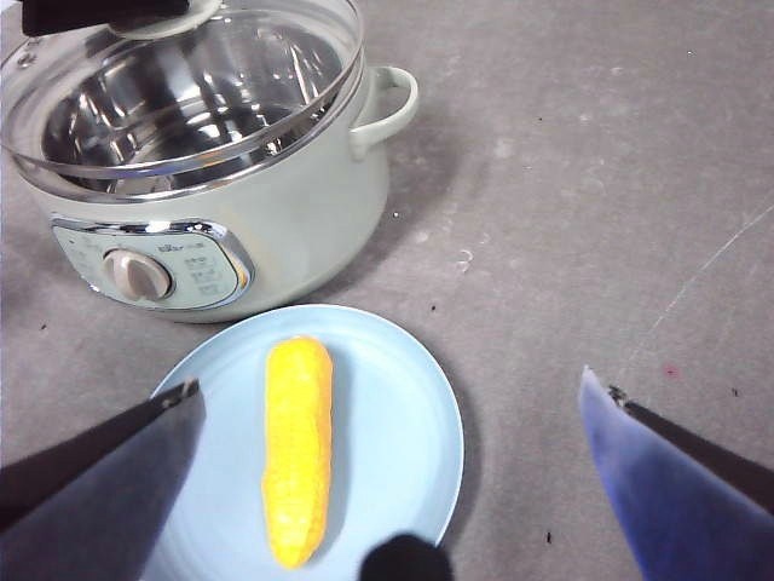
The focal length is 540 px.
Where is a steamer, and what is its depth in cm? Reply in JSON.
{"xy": [325, 213], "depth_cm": 35.2}
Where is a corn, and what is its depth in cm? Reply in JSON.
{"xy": [300, 448], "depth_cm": 30.3}
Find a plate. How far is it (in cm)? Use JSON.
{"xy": [405, 416], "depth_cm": 34.0}
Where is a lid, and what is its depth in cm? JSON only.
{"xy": [182, 114], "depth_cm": 45.8}
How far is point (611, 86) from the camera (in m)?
0.533
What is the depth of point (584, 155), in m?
0.478
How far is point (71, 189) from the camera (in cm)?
30.8
